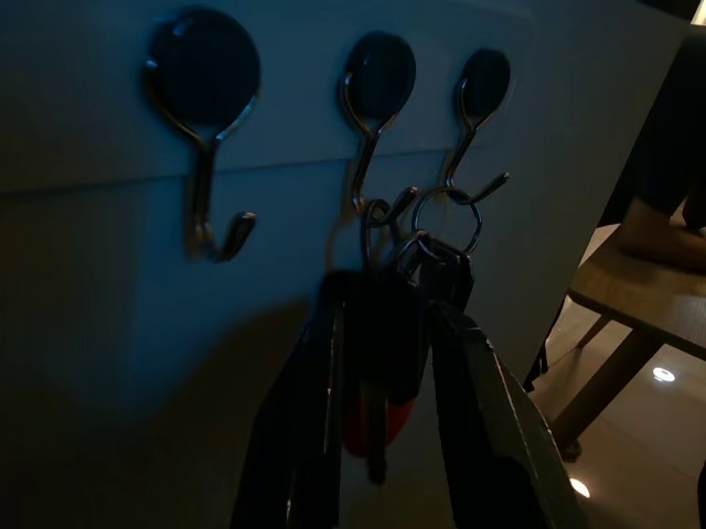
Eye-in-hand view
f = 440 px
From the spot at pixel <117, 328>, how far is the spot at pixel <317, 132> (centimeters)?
Just about 6.1 cm.
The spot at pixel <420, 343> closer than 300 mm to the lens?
Yes
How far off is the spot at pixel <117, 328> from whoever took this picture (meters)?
Maybe 0.091 m.
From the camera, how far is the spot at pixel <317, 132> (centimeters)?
Somewhere near 10.1 cm.
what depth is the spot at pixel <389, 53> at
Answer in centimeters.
Roughly 10.0 cm from the viewpoint.
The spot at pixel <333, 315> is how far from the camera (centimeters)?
It's roughly 9.5 cm from the lens.
